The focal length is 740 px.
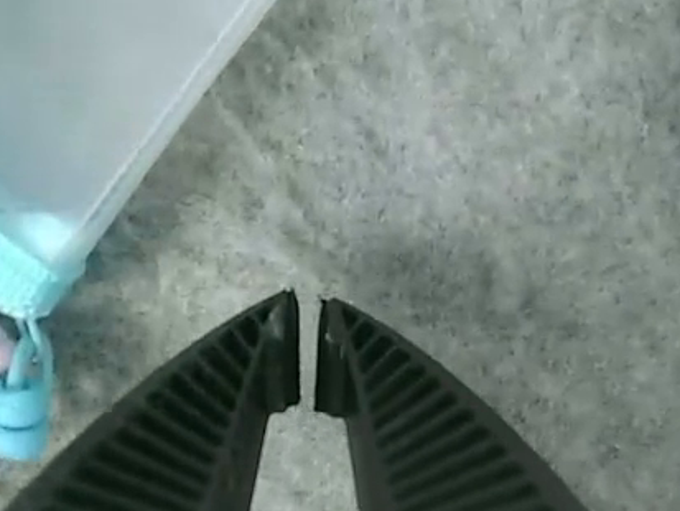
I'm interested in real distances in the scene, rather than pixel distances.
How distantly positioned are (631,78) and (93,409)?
13.2cm

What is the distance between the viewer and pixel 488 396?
161 mm

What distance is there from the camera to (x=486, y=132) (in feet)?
0.51

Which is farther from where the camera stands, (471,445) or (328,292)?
(328,292)

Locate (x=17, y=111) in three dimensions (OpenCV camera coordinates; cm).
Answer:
(-6.3, -2.8, 14.6)

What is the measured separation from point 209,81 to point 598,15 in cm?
8.3

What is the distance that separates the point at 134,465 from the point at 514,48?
0.363 feet

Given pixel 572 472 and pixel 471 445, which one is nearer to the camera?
pixel 471 445

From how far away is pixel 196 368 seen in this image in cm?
11.0

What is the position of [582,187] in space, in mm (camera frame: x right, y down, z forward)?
(52, -15, 158)

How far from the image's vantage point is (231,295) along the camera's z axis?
0.15 m

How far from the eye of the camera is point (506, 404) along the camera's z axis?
0.529ft

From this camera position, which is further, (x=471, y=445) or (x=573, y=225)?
(x=573, y=225)

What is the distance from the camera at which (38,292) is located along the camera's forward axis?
137 millimetres

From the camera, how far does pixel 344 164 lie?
15.3cm

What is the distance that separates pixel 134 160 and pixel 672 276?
0.384ft

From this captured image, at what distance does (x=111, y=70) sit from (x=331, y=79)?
4.4 cm

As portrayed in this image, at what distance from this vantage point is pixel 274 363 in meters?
0.12

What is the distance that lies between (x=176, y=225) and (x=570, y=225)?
8.3 cm

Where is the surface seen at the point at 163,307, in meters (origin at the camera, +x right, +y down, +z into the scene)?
(-0.036, 0.010, 0.153)

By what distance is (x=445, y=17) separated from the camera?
151 millimetres
